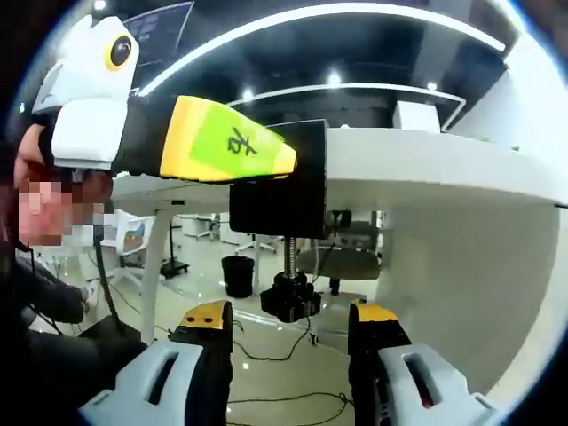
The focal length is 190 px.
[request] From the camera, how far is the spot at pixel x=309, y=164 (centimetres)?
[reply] 7.5 cm
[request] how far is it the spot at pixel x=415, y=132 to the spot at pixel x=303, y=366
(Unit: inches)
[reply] 36.3 in
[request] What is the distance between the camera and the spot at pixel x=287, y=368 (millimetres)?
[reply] 620 mm
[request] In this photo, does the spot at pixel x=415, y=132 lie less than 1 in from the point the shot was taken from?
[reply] no
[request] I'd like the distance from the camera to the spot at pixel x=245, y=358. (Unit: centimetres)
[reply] 66.8 cm
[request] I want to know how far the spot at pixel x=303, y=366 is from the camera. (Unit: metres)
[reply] 0.633 m
